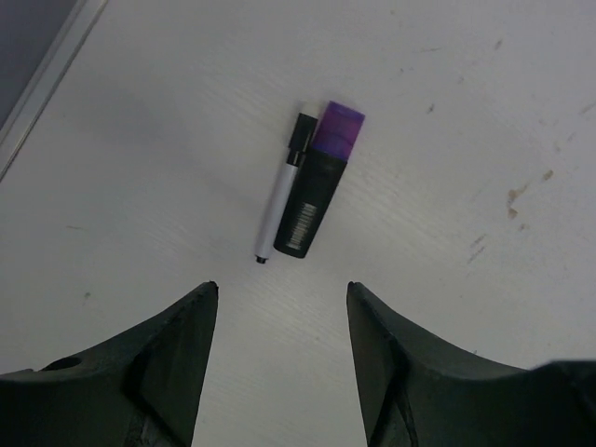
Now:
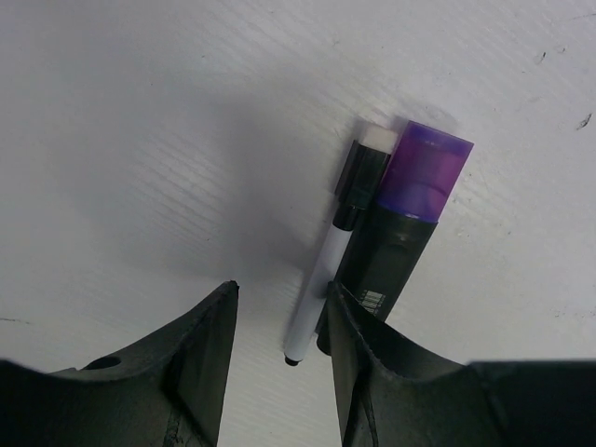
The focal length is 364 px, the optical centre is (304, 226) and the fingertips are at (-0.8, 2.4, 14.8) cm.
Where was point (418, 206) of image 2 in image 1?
[336, 150]
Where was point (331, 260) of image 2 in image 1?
[285, 184]
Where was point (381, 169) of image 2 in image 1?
[313, 127]
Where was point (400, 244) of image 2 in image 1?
[326, 172]
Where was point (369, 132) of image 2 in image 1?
[306, 106]
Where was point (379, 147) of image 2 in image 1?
[312, 114]
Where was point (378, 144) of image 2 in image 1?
[311, 113]
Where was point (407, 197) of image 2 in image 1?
[329, 144]
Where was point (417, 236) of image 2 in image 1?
[336, 166]
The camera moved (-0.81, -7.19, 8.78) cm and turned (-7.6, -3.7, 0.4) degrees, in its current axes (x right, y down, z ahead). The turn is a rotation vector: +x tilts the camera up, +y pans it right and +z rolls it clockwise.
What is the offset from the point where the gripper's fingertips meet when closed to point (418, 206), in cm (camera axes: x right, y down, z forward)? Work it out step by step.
Match in image 1: (336, 150)
Lens distortion: small
With the camera's turn undone = (336, 150) rotated by (7.6, 3.7, -0.4) degrees = (361, 97)
Disparity in y = 97 − 206 = -109 px
Pixels from centre = 97 − 226 = -129 px
Depth = (focal length × move down − pixels from centre × move ahead) ÷ disparity = (364 × (-7.19) − (-129) × 8.78) ÷ (-109) = (-2617.16 − (-1132.62)) ÷ (-109) = -1484.54 ÷ (-109) = 13.6 cm
Right of the camera = (x − centre x) × depth ÷ focal length = (418 − 304) × 13.6 ÷ 364 = 4.3 cm
Down from the camera = (y − centre y) × depth ÷ focal length = (206 − 226) × 13.6 ÷ 364 = -0.7 cm
From the fingertips = (right, down, depth) − fingertips = (4.3, -0.7, 13.6) − (-0.8, 2.4, 14.8) = (5.1, -3.1, -1.2) cm
Would the fingertips close on that exact spot? no
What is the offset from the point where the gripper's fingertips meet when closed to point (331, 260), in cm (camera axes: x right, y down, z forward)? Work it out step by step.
Match in image 1: (285, 184)
Lens distortion: small
With the camera's turn undone = (285, 184) rotated by (7.6, 3.7, -0.4) degrees = (308, 134)
Disparity in y = 134 − 260 = -126 px
Pixels from centre = 134 − 226 = -92 px
Depth = (focal length × move down − pixels from centre × move ahead) ÷ disparity = (364 × (-7.19) − (-92) × 8.78) ÷ (-126) = (-2617.16 − (-807.76)) ÷ (-126) = -1809.4 ÷ (-126) = 14.4 cm
Right of the camera = (x − centre x) × depth ÷ focal length = (331 − 304) × 14.4 ÷ 364 = 1.1 cm
Down from the camera = (y − centre y) × depth ÷ focal length = (260 − 226) × 14.4 ÷ 364 = 1.3 cm
From the fingertips = (right, down, depth) − fingertips = (1.1, 1.3, 14.4) − (-0.8, 2.4, 14.8) = (1.9, -1.1, -0.4) cm
Would the fingertips close on that exact spot? maybe
